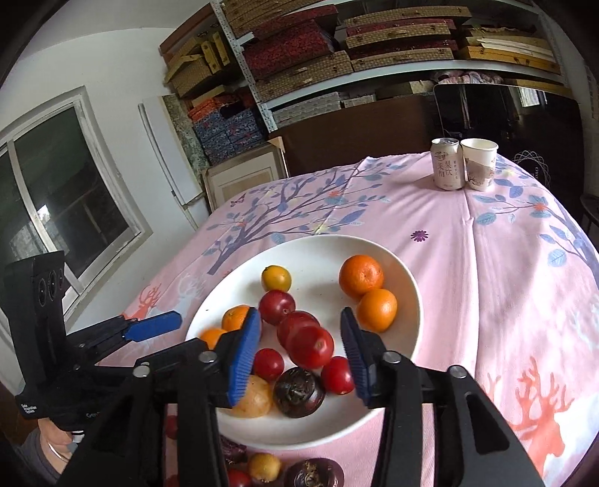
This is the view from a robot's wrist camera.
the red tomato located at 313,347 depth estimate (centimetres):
16.8
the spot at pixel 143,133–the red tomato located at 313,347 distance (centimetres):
163.1
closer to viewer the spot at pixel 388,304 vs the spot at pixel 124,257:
spot at pixel 388,304
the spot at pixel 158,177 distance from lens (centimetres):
123.2
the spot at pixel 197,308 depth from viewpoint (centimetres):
34.0
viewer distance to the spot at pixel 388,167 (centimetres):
51.3
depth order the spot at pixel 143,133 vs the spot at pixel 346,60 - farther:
spot at pixel 143,133
